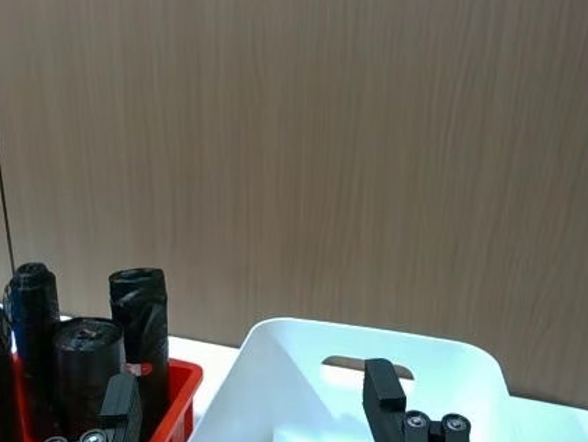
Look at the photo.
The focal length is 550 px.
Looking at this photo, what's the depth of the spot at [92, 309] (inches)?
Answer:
That's 26.9 in.
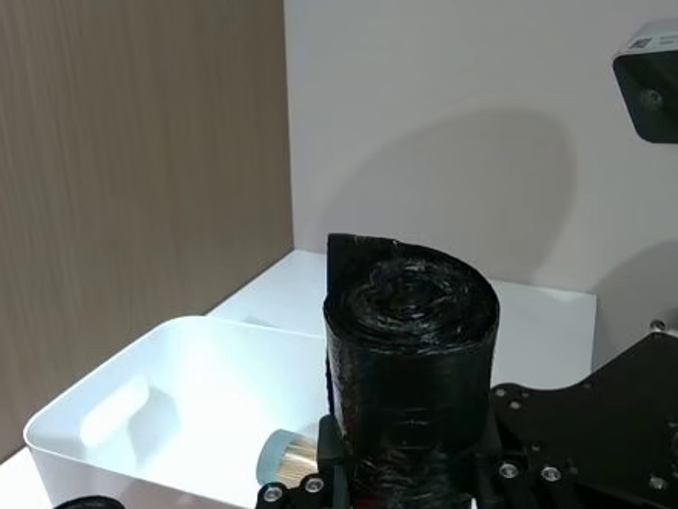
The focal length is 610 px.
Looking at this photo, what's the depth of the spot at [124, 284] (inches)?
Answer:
That's 27.0 in.
